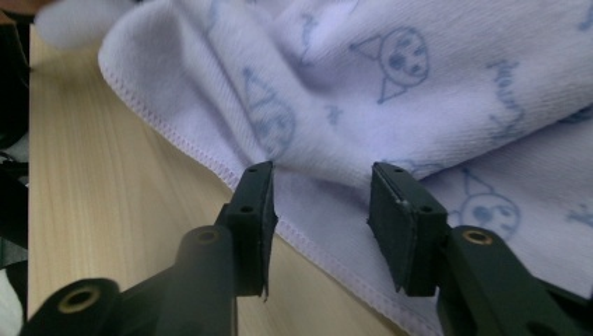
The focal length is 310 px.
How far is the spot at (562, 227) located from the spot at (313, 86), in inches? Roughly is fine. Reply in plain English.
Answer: ~4in
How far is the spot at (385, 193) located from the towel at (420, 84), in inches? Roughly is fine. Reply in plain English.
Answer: ~2in
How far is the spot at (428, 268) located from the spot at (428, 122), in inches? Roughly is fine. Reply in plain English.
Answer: ~2in
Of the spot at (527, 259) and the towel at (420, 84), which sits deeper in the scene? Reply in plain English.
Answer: It would be the towel at (420, 84).
